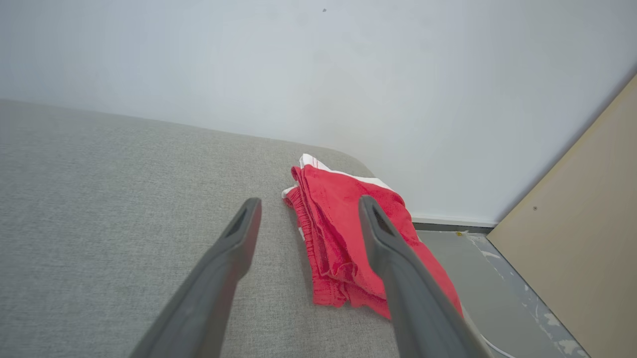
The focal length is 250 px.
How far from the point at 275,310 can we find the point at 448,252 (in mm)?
815

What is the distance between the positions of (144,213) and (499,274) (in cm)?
100.3

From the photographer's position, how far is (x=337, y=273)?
0.17 meters

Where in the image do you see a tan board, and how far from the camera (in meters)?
(582,238), 0.691 meters

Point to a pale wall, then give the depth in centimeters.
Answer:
(298, 65), 47.7 centimeters

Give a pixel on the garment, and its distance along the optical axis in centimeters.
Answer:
[338,233], 18.4 centimeters

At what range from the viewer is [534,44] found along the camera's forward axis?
1.755 ft

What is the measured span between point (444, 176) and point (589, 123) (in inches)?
19.39

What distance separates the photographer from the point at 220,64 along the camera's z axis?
450 mm

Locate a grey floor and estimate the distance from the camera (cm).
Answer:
(503, 294), 74.3 cm

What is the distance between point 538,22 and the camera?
19.87 inches

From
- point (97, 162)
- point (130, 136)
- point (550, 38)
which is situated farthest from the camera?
point (550, 38)

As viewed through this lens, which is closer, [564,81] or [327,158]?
[327,158]

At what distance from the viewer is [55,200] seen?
18.5cm

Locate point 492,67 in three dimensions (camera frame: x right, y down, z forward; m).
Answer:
(0.406, -0.303, 0.552)

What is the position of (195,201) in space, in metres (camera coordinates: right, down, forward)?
(-0.118, 0.004, 0.232)

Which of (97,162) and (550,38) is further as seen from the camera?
(550,38)

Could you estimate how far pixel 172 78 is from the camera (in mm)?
447

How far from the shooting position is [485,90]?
0.58 m

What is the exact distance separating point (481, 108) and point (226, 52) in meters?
0.61

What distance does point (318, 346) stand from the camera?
0.17 metres
